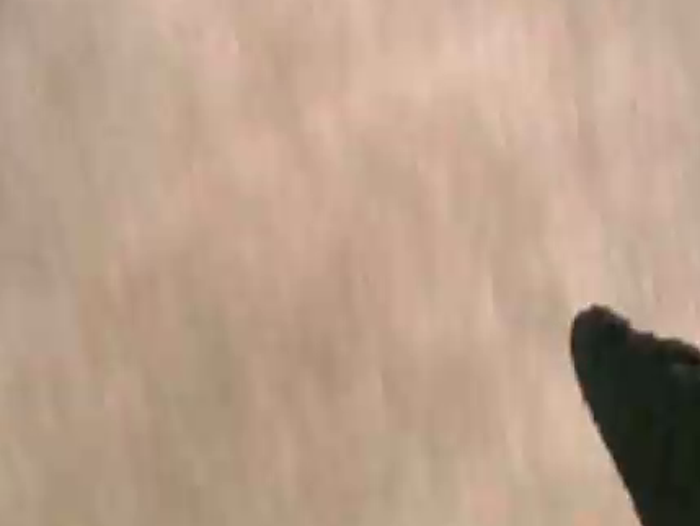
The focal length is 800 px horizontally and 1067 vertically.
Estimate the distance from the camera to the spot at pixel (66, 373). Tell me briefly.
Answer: Around 13.6 inches.
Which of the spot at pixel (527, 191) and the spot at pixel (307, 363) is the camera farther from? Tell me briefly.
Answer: The spot at pixel (527, 191) lies farther out.
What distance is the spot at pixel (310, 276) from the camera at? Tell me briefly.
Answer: The spot at pixel (310, 276) sits about 16.5 inches away.
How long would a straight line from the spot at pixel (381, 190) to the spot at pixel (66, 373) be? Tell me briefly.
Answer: It's about 7.8 inches.
